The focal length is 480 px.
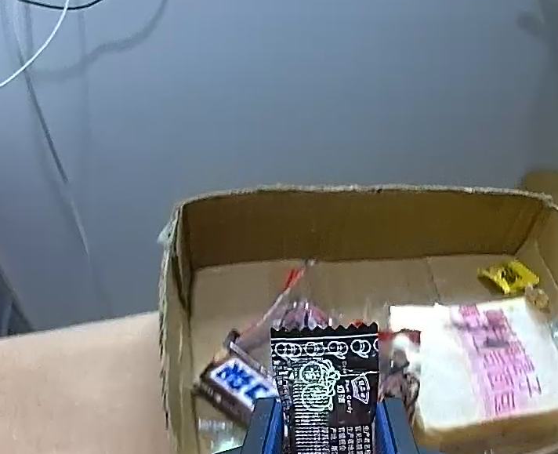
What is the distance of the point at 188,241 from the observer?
0.283 meters

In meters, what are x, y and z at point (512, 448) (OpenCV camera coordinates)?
(0.125, 0.118, 0.218)

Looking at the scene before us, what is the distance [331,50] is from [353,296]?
416 millimetres

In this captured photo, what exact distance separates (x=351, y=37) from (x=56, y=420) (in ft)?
1.820

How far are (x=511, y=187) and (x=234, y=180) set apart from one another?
1.790 ft

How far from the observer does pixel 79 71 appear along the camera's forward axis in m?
0.555

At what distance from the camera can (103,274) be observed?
0.823 m

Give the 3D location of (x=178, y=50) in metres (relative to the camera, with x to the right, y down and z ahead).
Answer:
(-0.128, -0.222, 0.569)

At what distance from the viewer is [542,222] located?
0.308 metres

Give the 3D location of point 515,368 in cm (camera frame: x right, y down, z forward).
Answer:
(12.3, 7.2, 22.3)

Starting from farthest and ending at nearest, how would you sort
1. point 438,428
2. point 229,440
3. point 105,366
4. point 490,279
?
point 490,279, point 105,366, point 229,440, point 438,428

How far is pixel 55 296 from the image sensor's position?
32.66 inches

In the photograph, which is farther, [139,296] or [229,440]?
[139,296]

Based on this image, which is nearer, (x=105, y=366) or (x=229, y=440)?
(x=229, y=440)

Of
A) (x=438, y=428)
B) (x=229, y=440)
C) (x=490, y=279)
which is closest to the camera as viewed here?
(x=438, y=428)

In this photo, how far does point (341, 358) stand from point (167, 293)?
128 millimetres

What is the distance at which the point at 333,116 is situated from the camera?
2.257ft

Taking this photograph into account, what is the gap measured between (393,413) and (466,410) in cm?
13.5

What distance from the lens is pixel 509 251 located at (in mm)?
335

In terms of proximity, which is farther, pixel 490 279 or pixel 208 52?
pixel 208 52

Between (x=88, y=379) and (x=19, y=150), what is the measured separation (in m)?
0.480

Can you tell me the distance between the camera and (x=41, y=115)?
58.0cm

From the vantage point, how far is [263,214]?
0.286 meters
